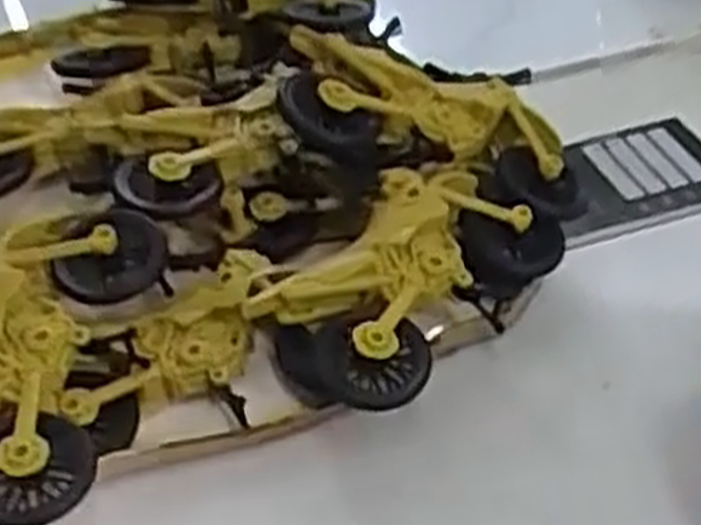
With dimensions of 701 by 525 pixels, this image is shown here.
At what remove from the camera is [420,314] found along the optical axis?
1.245 feet

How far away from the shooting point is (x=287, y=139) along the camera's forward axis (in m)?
0.421

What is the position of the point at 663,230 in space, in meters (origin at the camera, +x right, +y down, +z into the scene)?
(0.129, -0.013, 0.455)

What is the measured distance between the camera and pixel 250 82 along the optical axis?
0.465 meters

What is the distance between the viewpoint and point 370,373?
0.354 meters

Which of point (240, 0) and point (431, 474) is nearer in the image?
point (431, 474)

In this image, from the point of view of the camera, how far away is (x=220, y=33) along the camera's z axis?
475 millimetres

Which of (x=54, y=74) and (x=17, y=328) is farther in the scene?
(x=54, y=74)

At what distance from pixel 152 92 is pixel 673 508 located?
0.844 feet

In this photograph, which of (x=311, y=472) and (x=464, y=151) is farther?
(x=464, y=151)

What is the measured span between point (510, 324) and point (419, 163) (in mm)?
67

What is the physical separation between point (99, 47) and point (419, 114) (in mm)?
157

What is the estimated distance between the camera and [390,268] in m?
0.375

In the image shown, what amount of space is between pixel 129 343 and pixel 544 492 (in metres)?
0.139

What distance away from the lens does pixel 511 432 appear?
0.373 meters

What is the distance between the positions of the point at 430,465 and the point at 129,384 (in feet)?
0.326

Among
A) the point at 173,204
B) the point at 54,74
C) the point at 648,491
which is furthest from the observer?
the point at 54,74

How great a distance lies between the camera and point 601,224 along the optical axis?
450mm

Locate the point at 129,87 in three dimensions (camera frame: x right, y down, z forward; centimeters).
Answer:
(-8.6, -6.8, 46.0)

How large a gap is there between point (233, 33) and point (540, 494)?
25.2 centimetres

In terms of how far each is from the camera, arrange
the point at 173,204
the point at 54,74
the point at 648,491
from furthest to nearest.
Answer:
the point at 54,74 → the point at 173,204 → the point at 648,491

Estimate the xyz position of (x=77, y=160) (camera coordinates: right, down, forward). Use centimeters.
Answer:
(-10.2, -3.8, 44.1)

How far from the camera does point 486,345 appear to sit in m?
0.401
